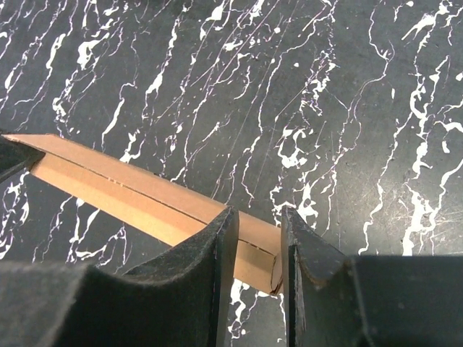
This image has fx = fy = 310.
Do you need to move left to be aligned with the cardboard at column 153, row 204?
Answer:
yes
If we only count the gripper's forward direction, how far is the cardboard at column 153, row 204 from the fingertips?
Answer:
The cardboard at column 153, row 204: 2.5 centimeters.
